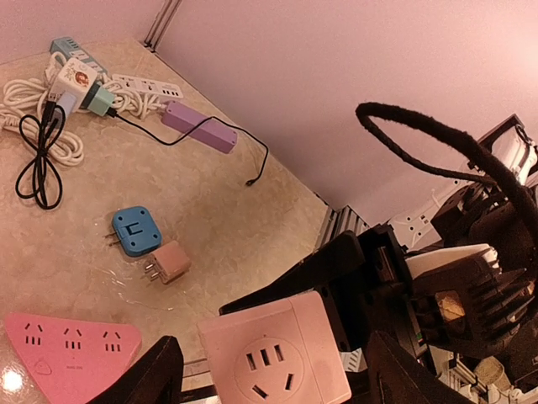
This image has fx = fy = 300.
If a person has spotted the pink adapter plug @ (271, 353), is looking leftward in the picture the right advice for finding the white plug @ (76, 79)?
yes
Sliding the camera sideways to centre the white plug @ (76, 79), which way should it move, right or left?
left
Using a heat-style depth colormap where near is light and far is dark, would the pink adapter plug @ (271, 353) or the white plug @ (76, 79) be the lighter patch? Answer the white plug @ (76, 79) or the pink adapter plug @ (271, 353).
the pink adapter plug
